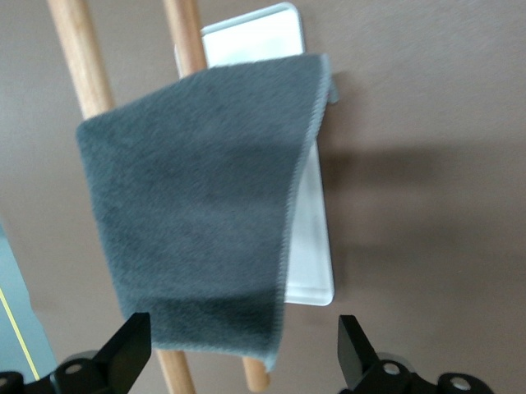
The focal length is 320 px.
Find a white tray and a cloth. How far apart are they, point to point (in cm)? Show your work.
White tray: pixel (312, 247), depth ≈ 27.1 cm
Cloth: pixel (198, 198), depth ≈ 15.7 cm
Difference in the image plane ≈ 8.4 cm
Depth difference = 27.1 - 15.7 = 11.4 cm
Total distance = √(difference in the image plane² + depth difference²) = √(8.4² + 11.4²) = 14.2 cm
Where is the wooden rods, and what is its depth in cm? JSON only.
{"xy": [78, 57], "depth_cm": 14.3}
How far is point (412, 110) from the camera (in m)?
0.213
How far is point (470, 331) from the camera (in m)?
0.245
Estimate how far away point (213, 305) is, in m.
0.161
